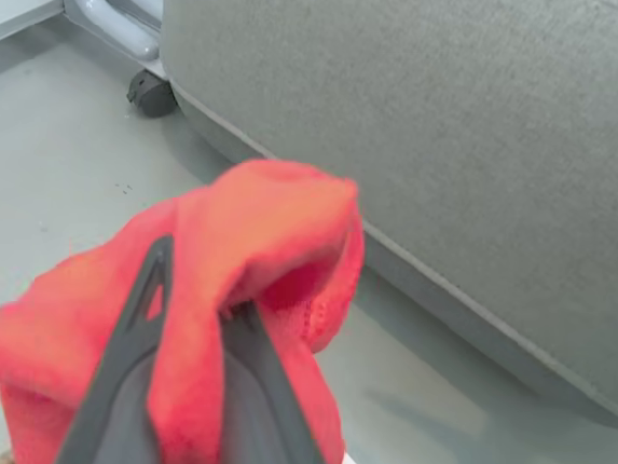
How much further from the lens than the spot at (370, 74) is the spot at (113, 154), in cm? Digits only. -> 20.4
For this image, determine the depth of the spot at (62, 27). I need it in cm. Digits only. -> 68.0
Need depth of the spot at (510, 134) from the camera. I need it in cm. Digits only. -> 33.8
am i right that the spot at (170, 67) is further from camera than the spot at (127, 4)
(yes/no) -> No.
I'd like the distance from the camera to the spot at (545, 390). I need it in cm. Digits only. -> 45.1
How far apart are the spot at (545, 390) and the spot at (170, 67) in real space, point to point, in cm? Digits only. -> 41.0
